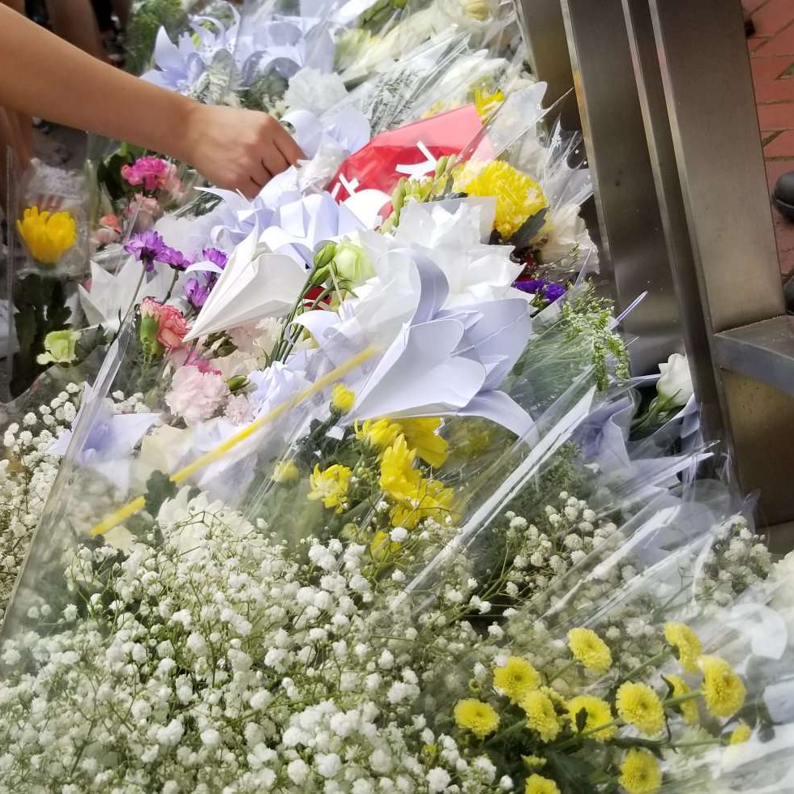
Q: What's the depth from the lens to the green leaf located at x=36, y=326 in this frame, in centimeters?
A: Maybe 129.3 cm.
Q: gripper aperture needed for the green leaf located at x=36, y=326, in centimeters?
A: Roughly 5.0 cm.
